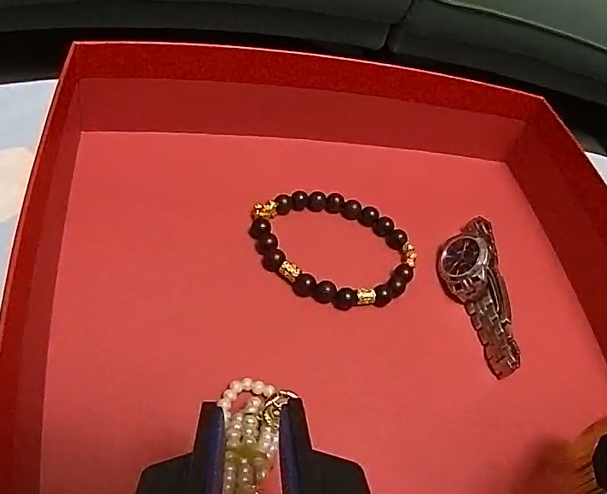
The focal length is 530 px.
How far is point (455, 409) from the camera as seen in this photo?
0.182m

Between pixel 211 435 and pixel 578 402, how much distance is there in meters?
0.169

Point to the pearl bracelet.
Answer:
(247, 459)

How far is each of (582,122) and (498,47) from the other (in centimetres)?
58.1

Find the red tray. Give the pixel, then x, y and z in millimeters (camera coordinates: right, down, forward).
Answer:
(13,271), at (-74, 5, 120)

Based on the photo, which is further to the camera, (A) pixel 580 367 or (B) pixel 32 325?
(A) pixel 580 367

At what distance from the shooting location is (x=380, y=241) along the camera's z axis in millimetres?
226

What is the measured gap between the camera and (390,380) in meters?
0.184

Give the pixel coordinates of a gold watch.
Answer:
(588,472)

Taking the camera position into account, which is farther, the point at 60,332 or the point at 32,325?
the point at 60,332

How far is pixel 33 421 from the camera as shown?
0.431ft

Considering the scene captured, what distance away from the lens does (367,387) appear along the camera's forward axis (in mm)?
180

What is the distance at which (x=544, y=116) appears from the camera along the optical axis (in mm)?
259

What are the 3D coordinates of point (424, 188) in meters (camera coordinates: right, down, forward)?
(0.060, -0.029, 0.256)

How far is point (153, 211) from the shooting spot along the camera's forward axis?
0.679ft

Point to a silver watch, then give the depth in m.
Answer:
(465, 263), 0.218 m

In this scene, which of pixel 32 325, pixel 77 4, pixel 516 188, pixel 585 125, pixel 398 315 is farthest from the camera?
pixel 585 125

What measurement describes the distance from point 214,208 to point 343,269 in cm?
5.8

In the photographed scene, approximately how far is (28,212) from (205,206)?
8.8cm

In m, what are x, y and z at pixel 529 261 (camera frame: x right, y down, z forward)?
(0.111, 0.005, 0.243)

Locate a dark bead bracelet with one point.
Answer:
(388,229)

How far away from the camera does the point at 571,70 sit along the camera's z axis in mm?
852
